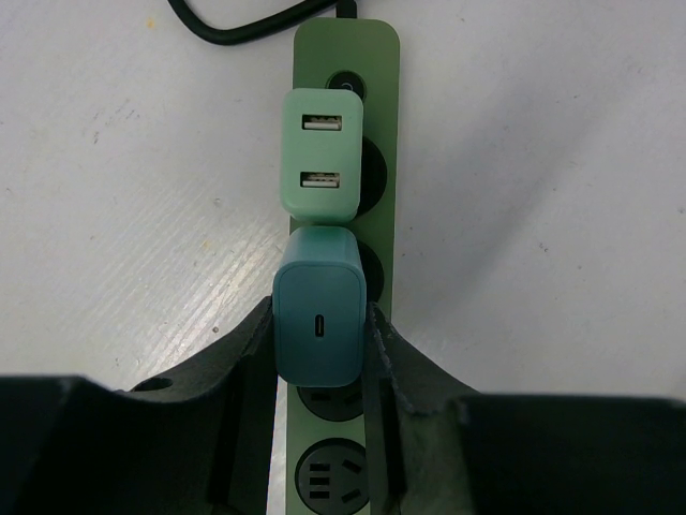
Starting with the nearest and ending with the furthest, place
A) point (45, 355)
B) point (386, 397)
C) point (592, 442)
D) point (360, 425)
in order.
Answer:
point (592, 442) → point (386, 397) → point (360, 425) → point (45, 355)

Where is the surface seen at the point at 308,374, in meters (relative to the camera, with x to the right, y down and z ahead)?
(-0.010, 0.035, 0.130)

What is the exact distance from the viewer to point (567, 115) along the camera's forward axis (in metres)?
0.21

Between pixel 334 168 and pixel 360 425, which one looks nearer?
pixel 334 168

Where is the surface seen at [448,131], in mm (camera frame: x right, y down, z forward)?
(53, -64, 208)

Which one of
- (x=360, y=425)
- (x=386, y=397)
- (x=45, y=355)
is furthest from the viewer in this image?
(x=45, y=355)

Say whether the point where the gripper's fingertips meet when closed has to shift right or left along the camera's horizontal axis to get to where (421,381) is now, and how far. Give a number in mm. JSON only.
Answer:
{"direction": "right", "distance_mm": 21}

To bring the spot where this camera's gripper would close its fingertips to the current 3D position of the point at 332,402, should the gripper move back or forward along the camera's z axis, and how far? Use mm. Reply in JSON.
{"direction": "forward", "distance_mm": 34}

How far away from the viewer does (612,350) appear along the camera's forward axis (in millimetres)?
217

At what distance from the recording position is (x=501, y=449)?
0.03 m

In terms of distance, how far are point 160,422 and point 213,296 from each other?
0.546 ft

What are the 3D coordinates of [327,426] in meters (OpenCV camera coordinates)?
(-0.006, 0.074, 0.186)

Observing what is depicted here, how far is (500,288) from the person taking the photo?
0.21 m

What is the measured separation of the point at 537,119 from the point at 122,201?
0.21m

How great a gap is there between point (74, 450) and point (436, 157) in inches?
7.78

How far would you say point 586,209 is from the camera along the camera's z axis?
0.21 m

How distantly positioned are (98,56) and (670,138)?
287 millimetres

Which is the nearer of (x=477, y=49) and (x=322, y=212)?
(x=322, y=212)

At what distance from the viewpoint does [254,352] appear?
0.10 m

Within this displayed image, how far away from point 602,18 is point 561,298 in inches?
5.56

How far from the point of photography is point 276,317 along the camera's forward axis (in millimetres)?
125

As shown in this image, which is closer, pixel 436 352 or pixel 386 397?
pixel 386 397

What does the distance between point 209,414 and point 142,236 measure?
16.7 centimetres

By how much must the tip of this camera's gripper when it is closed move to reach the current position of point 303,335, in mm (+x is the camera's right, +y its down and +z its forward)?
(-5, 5, -23)

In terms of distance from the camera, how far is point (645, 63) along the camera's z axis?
0.684ft

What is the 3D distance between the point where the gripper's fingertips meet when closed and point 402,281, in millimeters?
73

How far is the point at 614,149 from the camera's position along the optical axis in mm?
211
